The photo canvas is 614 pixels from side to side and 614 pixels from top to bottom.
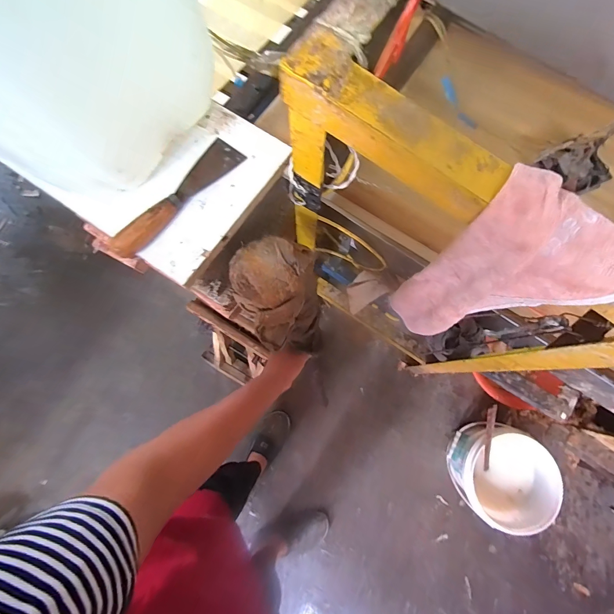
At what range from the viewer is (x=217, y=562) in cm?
61.2

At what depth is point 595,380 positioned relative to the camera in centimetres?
65.4

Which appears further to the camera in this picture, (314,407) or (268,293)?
(314,407)

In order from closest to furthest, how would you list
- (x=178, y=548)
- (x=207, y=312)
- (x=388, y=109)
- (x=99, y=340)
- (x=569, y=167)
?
(x=388, y=109), (x=178, y=548), (x=569, y=167), (x=207, y=312), (x=99, y=340)

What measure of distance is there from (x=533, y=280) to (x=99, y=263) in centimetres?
153.3

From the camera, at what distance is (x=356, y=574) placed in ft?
3.95

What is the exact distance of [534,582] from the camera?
3.690 feet

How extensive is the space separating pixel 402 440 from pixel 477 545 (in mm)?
384

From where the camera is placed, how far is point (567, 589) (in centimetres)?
112.5

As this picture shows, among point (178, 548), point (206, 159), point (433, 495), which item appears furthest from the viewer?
point (433, 495)

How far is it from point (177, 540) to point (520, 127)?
1110mm

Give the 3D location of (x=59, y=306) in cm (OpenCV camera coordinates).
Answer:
(-94.3, -1.5, 138.8)

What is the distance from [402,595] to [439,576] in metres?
0.13

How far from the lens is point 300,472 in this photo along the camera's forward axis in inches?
48.90

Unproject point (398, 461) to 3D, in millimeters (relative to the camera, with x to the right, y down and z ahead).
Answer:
(327, 530, 1231)

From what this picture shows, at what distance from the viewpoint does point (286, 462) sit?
1239 mm

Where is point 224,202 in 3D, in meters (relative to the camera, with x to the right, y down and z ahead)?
(-0.092, -0.122, 0.386)

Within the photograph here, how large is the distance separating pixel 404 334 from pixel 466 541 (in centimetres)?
75.3

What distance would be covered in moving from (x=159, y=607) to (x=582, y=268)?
592 mm

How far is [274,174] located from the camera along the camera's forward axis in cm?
39.5

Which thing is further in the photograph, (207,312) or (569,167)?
(207,312)

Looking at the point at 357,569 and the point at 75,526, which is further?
the point at 357,569

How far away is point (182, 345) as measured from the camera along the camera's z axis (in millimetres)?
1318
